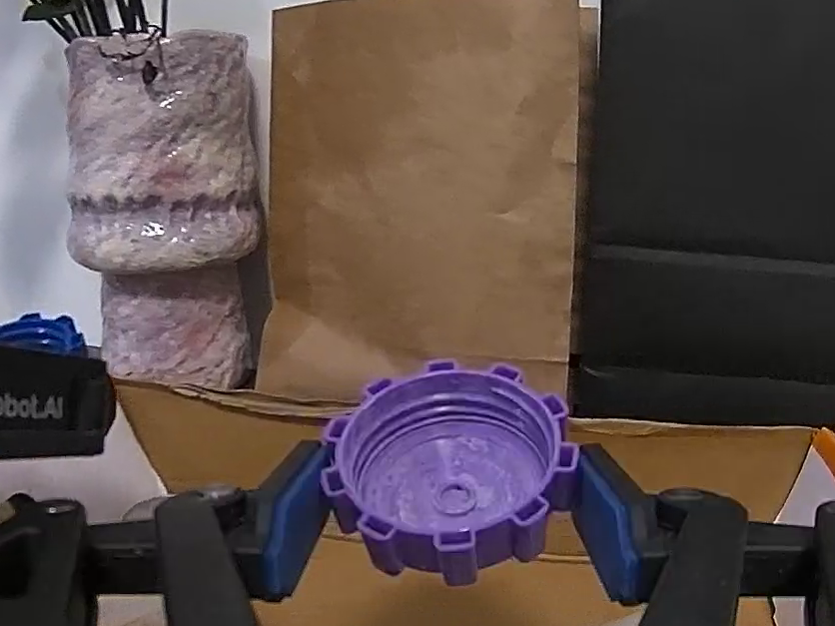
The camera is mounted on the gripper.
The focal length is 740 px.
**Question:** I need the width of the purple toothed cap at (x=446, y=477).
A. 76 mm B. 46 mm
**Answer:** B

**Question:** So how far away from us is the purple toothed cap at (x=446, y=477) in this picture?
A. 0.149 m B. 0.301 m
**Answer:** A

